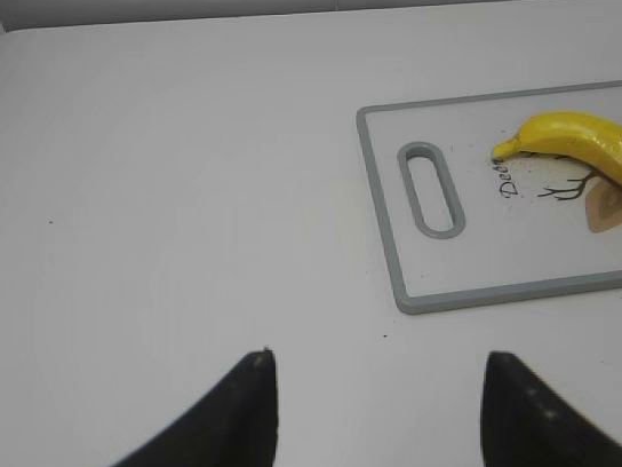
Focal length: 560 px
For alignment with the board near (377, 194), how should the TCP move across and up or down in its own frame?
0.3 cm to the right; 4.8 cm down
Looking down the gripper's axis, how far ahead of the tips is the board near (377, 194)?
roughly 34.3 cm
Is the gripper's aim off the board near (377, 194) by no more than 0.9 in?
nope
